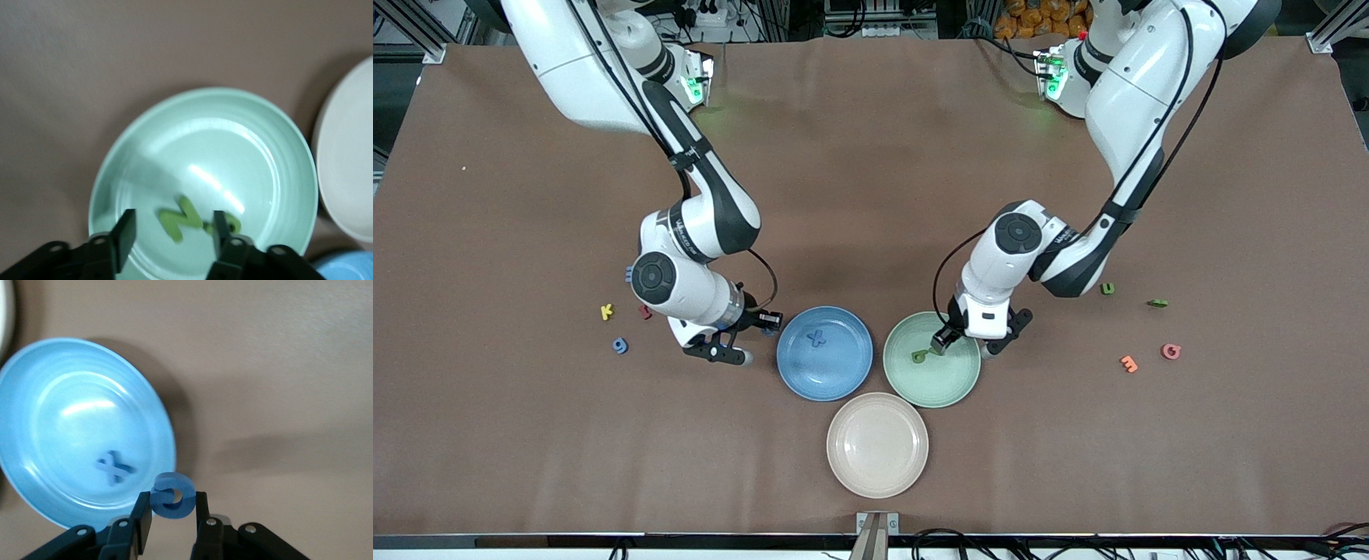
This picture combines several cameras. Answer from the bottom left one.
Operator: Determine whether the blue letter seen at (x=172, y=496) is narrower than 60 millimetres.
Robot: Yes
Operator: Quick one: depth of the blue letter seen at (x=172, y=496)? Report lengths in millimeters. A rough figure will do.
Robot: 146 millimetres
